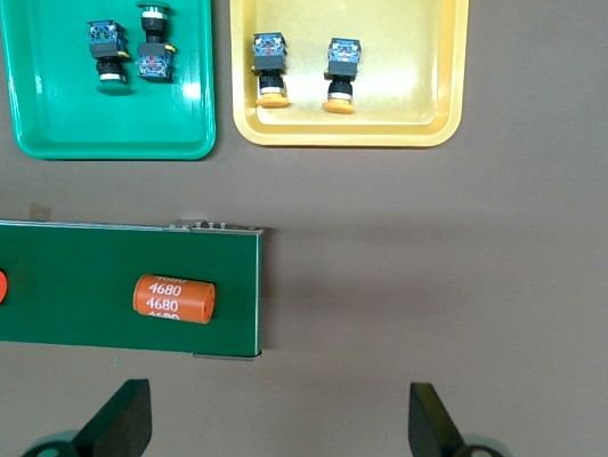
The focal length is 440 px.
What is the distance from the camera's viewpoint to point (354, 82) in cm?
53.2

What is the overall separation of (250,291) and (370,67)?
30.2cm

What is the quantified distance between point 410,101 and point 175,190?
31.5 cm

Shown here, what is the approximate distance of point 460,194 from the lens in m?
0.547

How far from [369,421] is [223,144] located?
425mm

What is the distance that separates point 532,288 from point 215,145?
446 millimetres

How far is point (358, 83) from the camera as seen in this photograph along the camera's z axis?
0.532 metres

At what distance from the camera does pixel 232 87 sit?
54.4 centimetres

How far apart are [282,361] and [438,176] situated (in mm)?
322

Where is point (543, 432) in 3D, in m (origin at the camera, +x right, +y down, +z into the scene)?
(0.332, 0.282, 0.596)

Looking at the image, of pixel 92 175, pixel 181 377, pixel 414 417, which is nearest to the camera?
pixel 414 417

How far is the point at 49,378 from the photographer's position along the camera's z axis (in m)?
0.638

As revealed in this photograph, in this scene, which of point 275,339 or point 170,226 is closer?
point 170,226

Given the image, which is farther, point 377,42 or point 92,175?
point 92,175

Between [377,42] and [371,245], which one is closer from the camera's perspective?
[377,42]

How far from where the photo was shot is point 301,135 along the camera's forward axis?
0.527 metres

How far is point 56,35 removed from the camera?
0.549 metres

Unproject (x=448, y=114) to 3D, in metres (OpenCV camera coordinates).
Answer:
(0.169, -0.132, 0.510)

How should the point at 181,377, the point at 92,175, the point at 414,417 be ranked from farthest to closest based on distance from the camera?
the point at 181,377 → the point at 92,175 → the point at 414,417

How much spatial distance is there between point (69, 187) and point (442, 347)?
537mm

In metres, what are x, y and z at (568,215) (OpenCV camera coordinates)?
(0.331, -0.016, 0.541)

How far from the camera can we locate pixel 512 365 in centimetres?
58.2

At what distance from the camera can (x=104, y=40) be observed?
1.690 feet
